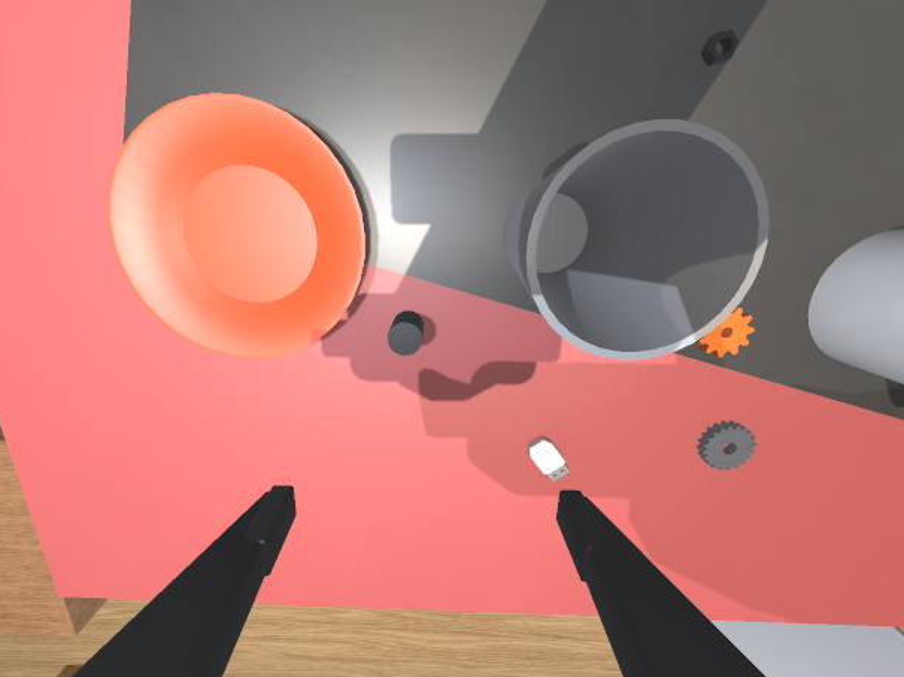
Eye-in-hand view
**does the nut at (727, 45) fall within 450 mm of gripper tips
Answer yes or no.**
yes

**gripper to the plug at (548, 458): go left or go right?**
right

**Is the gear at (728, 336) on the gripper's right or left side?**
right

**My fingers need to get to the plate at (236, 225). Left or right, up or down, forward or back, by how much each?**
left by 115 mm, up by 75 mm and forward by 138 mm

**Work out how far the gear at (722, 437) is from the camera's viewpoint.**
252 mm

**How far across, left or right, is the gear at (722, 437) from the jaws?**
right by 198 mm

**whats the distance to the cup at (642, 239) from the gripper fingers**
147 mm

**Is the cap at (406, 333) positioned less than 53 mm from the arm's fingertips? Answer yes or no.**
no

